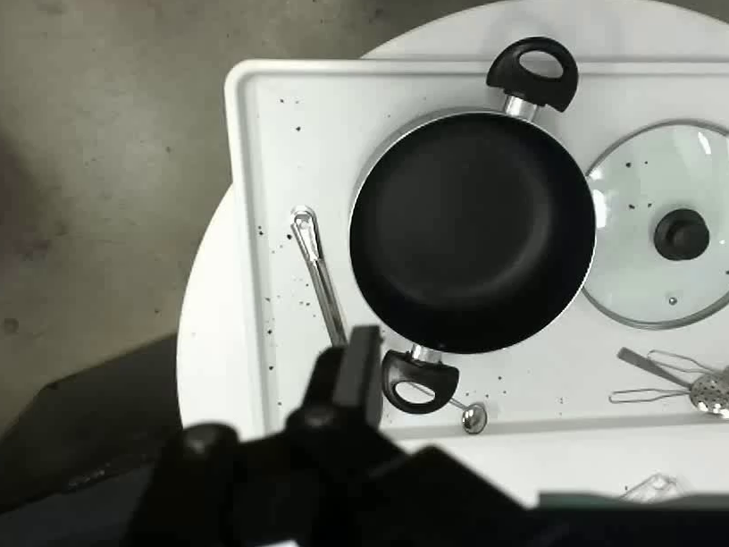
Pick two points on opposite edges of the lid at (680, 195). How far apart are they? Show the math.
True size ≈ 24.4 cm
Endpoints: (677, 325), (683, 122)
Size in the image = √((683 − 677)² + (325 − 122)²) = 203 px
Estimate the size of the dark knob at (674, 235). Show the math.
True size ≈ 5.8 cm
Endpoints: (654, 235), (708, 235)
Size in the image = 708 − 654 = 54 px
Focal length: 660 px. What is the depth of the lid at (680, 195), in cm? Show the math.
Distance from the camera = focal length × true size / size in the image = 660 × 24.4 / 203 = 79.3 cm
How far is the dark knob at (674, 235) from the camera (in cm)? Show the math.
Distance from the camera = focal length × true size / size in the image = 660 × 5.8 / 54 = 70.9 cm
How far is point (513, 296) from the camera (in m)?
0.764
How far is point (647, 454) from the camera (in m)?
0.862
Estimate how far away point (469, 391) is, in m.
0.811
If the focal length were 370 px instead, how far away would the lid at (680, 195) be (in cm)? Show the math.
Distance from the camera = focal length × true size / size in the image = 370 × 24.4 / 203 = 44.5 cm
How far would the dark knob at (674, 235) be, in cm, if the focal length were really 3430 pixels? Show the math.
Distance from the camera = focal length × true size / size in the image = 3430 × 5.8 / 54 = 368.4 cm
